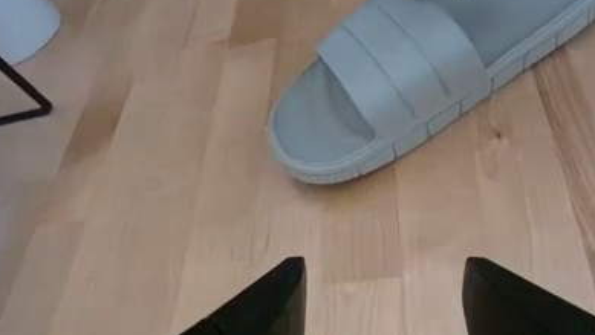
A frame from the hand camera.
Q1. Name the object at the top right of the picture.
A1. A grey slide sandal

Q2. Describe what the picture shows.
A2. A grey slide sandal lies on a light wooden floor, with two black gripper fingers at the bottom edge and part of a pale object with a black leg or bar at the upper left.

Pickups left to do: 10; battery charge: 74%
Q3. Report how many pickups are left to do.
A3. There are 10 pickups left to do.

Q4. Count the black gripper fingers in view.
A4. Two

Q5. Would the hand remain short of the ribbed grey-green foam slide at x=435, y=46 following a 80 millimeters forward move along its axis?
A5. Yes.

